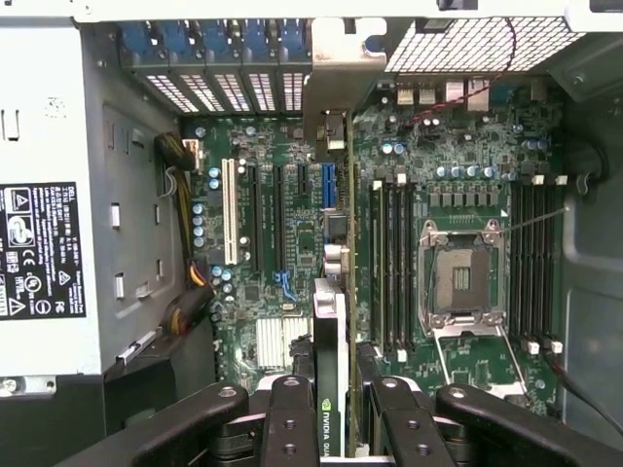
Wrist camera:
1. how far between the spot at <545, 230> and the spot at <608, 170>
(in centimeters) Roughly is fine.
Approx. 6 cm.
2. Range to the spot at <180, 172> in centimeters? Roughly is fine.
Approx. 29 cm.
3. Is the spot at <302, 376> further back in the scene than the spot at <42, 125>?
No.
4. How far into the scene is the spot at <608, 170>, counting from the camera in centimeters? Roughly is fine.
Approx. 29 cm.
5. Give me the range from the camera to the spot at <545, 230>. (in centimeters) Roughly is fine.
Approx. 33 cm.
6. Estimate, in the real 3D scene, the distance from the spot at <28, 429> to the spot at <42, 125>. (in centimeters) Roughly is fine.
Approx. 15 cm.
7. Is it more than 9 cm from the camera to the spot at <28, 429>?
Yes.
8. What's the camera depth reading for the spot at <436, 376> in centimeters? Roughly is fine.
Approx. 34 cm.
